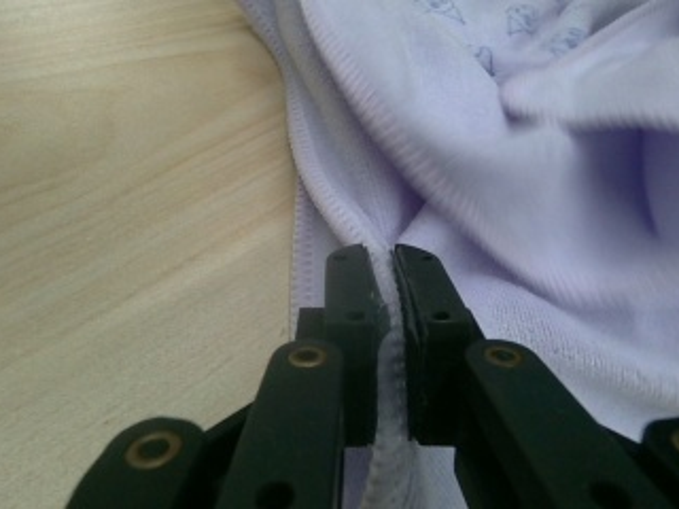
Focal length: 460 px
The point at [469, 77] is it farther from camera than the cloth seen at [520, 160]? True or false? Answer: True.
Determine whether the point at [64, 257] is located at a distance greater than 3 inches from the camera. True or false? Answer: True.
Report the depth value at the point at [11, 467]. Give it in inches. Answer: 3.7 inches.
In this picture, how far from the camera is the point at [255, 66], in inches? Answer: 6.9 inches.
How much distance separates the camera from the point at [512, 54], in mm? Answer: 189 millimeters.
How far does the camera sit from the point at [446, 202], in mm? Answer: 130 millimeters.
